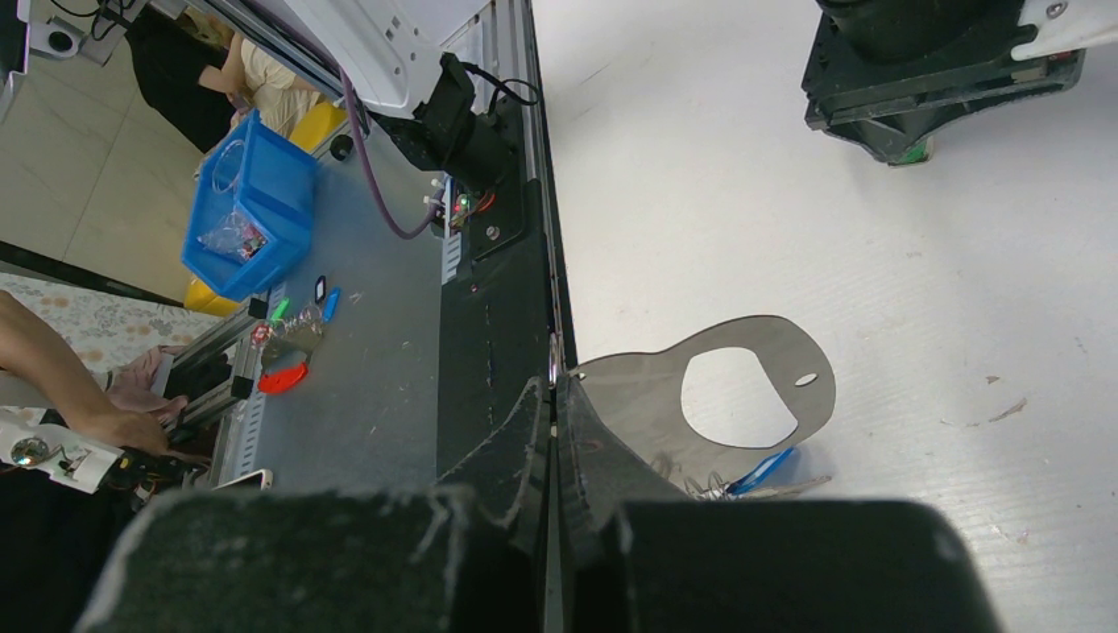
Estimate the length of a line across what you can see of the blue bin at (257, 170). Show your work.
Physical size ≈ 23.8 cm
Edge pixels: (197, 274), (303, 152)
Apparent size = sqrt((303 - 197)^2 + (274 - 152)^2) = 162 px
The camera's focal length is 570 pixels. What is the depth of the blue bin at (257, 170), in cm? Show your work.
Depth = focal length * physical size / apparent size = 570 * 23.8 / 162 = 83.7 cm
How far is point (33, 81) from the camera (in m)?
2.102
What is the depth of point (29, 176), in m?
2.004
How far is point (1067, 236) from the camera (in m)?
0.272
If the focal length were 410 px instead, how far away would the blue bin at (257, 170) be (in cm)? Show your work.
Depth = focal length * physical size / apparent size = 410 * 23.8 / 162 = 60.2 cm
